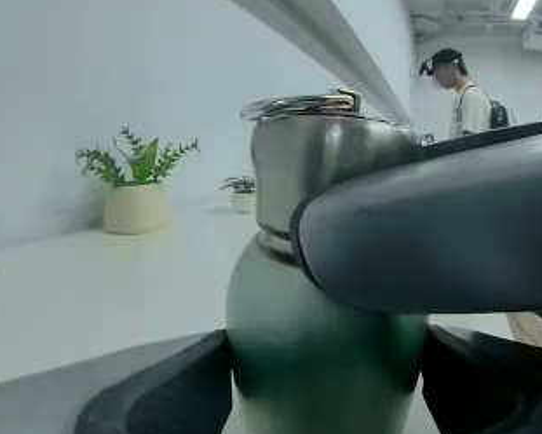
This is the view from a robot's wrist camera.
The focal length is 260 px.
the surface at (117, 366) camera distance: 0.045 m
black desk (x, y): Can't see any black desk
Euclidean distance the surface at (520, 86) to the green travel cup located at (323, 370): 5.139 m
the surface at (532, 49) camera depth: 2.411 m
